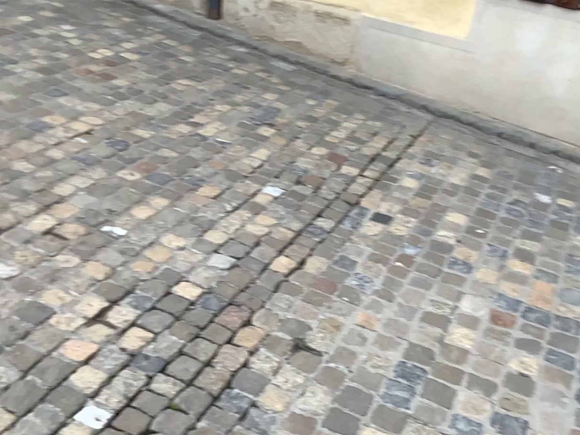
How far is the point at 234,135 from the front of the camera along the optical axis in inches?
139

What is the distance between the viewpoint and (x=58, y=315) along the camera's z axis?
2153 millimetres

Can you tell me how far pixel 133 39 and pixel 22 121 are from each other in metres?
1.50

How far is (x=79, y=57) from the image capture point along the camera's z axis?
408cm

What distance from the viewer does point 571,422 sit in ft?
6.97

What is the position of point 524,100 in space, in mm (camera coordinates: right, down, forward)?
(1282, -642, 4162)

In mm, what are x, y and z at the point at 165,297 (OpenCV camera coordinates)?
(-381, 245, 2337)

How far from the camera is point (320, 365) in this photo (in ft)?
7.18

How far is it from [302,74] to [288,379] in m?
2.76

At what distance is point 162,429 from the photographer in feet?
6.11

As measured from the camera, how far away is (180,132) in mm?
3450

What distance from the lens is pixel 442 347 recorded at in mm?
2356

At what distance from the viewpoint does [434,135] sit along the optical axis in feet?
13.1

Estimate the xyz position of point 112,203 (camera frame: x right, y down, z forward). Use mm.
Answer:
(-647, -49, 2769)

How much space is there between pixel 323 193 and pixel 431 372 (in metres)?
1.12

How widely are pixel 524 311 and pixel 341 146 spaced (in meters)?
1.35

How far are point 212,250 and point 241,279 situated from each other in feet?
0.61
